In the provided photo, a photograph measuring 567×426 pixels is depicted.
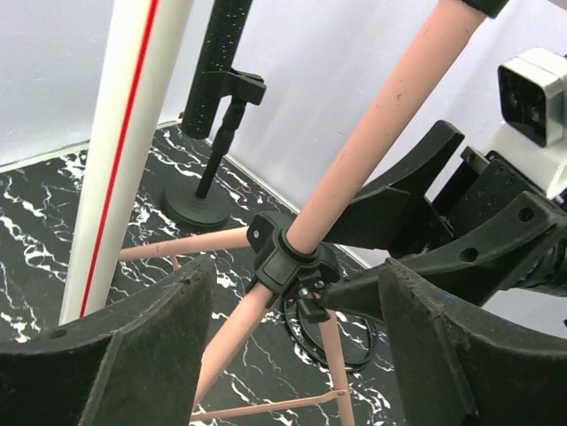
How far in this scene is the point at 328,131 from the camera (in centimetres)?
69.4

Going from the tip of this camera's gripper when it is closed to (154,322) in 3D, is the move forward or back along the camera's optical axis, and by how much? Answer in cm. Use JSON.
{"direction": "back", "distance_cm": 6.0}

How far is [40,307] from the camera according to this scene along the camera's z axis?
15.69 inches

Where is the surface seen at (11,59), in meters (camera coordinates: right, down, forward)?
(-0.311, -0.176, 0.451)

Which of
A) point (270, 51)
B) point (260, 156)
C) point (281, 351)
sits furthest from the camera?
point (260, 156)

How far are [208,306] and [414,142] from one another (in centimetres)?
56.7

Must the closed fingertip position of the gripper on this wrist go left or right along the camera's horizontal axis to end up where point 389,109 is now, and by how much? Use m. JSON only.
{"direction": "right", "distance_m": 0.040}

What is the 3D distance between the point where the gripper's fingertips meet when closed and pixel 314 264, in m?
0.067

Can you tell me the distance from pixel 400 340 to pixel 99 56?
0.587 metres

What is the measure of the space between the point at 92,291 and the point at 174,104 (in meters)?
0.592

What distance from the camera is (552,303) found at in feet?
2.071

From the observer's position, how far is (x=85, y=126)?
0.601 meters

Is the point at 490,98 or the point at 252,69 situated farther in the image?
the point at 252,69

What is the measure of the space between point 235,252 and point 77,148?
284 millimetres

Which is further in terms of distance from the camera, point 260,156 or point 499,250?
point 260,156

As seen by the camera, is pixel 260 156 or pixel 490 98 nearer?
pixel 490 98

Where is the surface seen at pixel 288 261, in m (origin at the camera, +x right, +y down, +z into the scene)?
(0.003, 0.026, 0.209)

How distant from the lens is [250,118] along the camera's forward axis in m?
0.759

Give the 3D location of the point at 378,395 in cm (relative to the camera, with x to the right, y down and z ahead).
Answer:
(12.8, 24.4, 50.3)

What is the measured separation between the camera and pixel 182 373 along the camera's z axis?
10.9cm

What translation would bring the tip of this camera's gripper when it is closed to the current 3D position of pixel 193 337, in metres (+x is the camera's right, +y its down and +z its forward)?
(-0.033, 0.020, -0.028)

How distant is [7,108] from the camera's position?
0.485m

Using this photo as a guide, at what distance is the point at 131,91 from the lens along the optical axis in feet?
0.499

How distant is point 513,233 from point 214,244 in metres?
0.187

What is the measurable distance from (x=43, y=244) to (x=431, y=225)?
42.7 cm

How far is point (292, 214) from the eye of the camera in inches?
28.25

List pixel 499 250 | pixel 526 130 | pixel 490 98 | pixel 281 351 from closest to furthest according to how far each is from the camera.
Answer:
1. pixel 499 250
2. pixel 526 130
3. pixel 281 351
4. pixel 490 98
